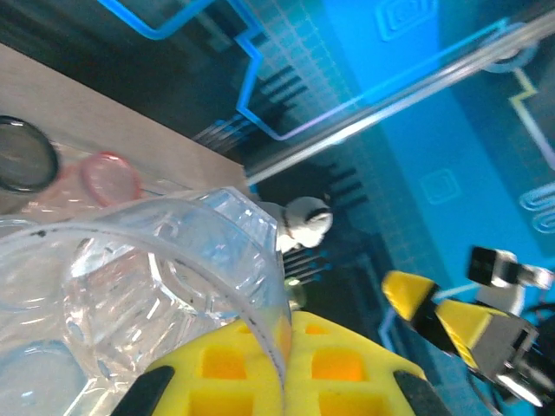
The image puts the grey-white plush animal @ x=303, y=221 at a depth of 0.76 meters.
The camera depth at the pink cup @ x=107, y=178 is 0.30 meters.
Between the grey-white plush animal @ x=303, y=221 and the table @ x=95, y=113, the distance is 0.46 meters.
Comparing the table @ x=95, y=113 with the smoky grey cup @ x=22, y=165, the nearer to the camera is the smoky grey cup.
In camera coordinates, the spot at x=328, y=360 has a depth of 0.07 meters.
The spot at x=475, y=201 sits 0.79 meters from the camera.
The distance between the lens and the spot at x=532, y=291 is 0.64 meters.
